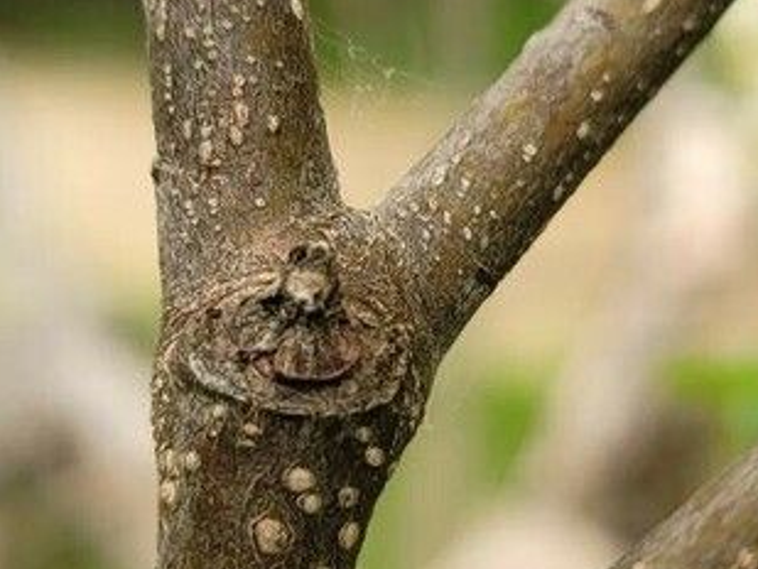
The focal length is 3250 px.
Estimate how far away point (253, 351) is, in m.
0.204
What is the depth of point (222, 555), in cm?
20.6
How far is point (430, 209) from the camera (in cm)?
21.3
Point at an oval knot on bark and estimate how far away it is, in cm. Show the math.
Location: (298, 342)
Opposite edges: (185, 332), (408, 351)
Size in the image = √((408 - 185)² + (351 - 332)²) = 224 px
Actual size ≈ 1.4 cm
Depth = focal length · actual size / size in the image = 3250 · 1.4 / 224 = 20.3 cm
